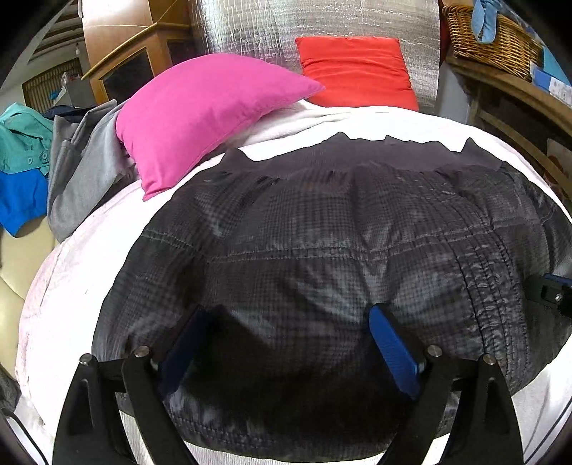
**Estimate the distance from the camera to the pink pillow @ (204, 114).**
It's 29.5 cm away.

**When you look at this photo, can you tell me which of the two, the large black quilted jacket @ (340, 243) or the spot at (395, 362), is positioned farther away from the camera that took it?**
Looks like the large black quilted jacket @ (340, 243).

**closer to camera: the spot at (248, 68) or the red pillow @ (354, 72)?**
the spot at (248, 68)

